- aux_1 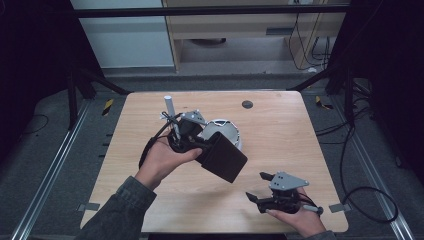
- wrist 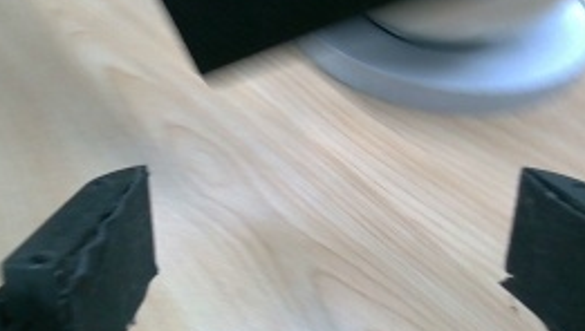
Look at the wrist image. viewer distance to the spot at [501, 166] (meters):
0.210
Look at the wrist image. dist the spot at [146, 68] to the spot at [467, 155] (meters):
0.161
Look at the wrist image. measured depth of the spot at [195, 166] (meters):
0.205
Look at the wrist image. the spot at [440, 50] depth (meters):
0.241
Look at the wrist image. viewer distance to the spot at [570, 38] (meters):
0.252
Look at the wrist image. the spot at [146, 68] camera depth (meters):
0.248
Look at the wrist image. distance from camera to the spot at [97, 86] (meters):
0.238
